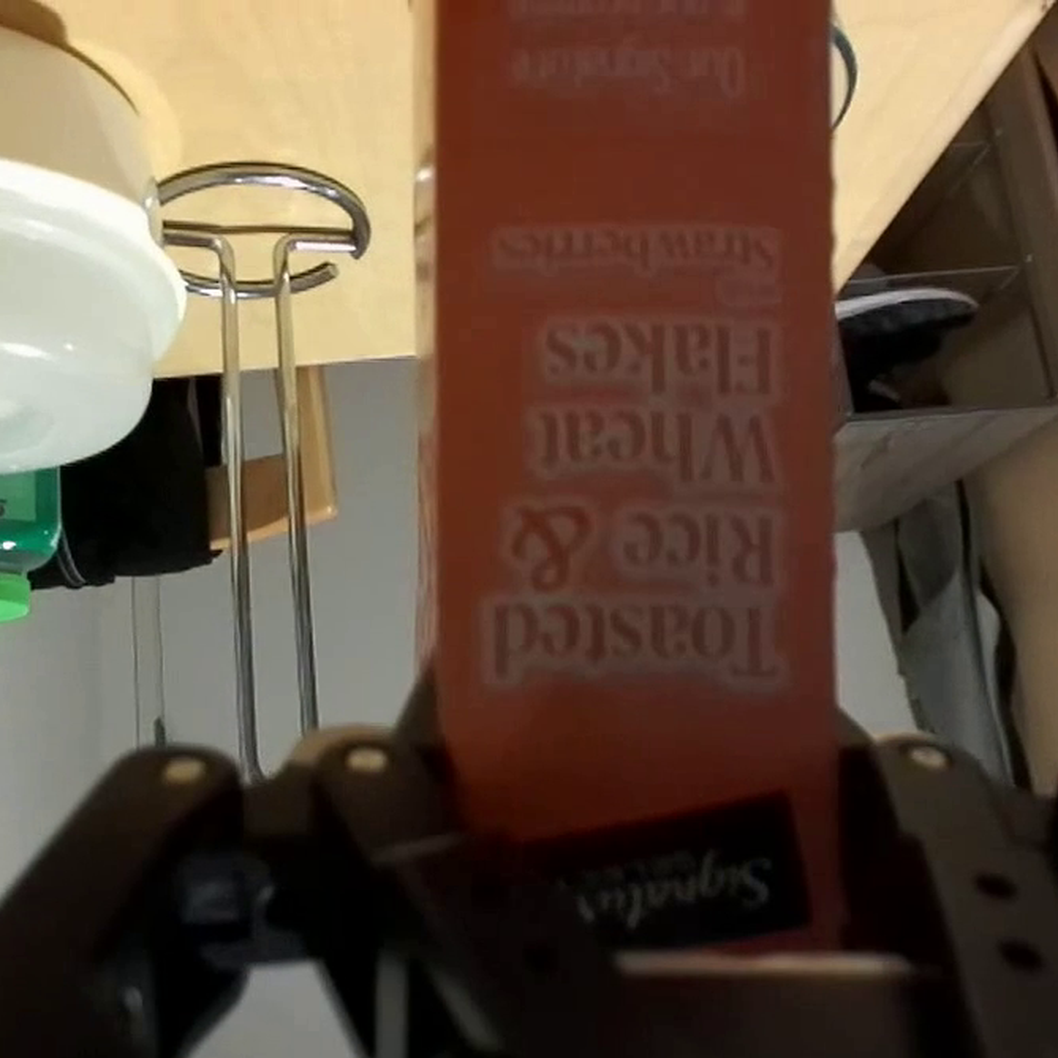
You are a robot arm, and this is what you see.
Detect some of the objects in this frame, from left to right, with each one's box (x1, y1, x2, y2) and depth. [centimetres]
1. black bag: [30, 380, 217, 588]; 90.8 cm
2. black shoe: [835, 286, 979, 414]; 176.1 cm

